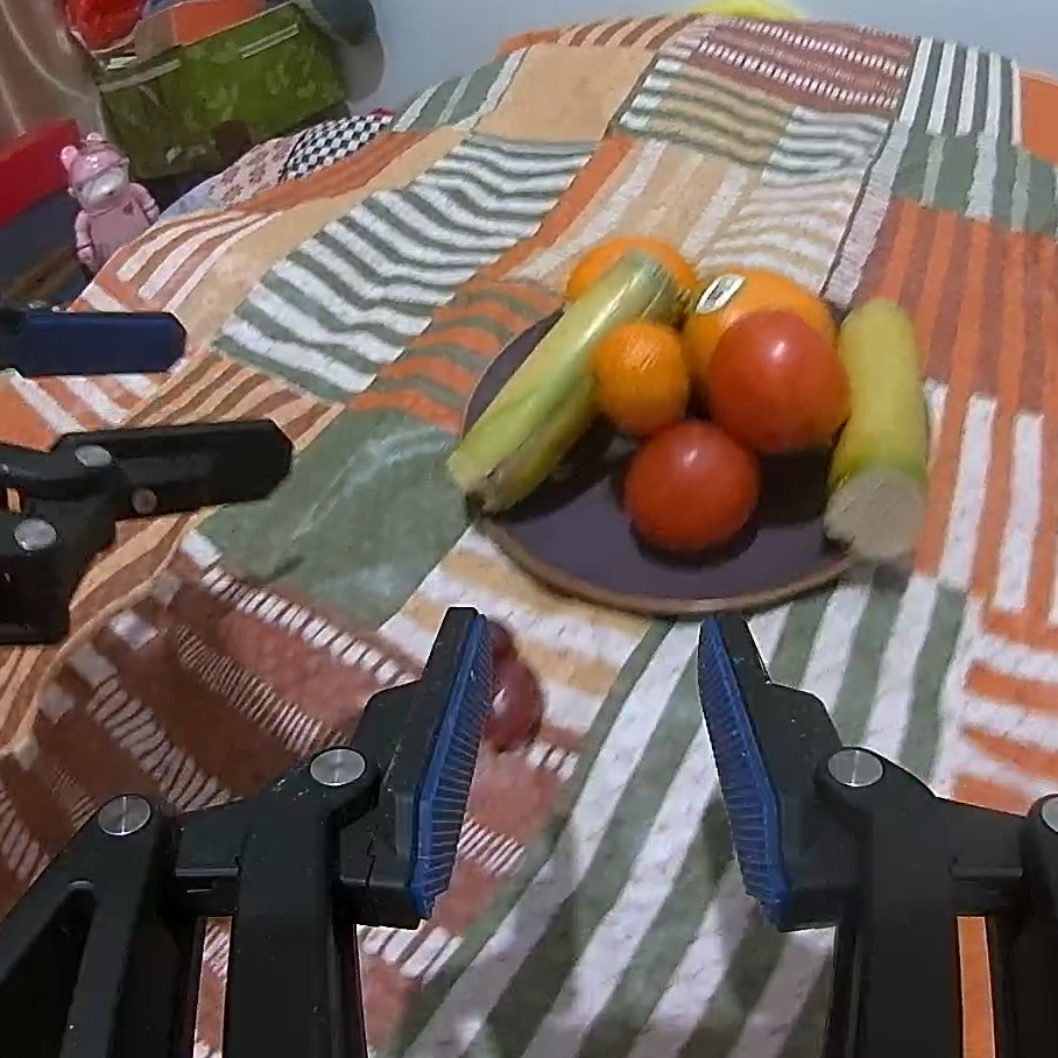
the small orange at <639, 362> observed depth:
23.8 cm
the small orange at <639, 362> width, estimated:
3.1 cm
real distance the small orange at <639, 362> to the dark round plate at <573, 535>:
7.0 cm
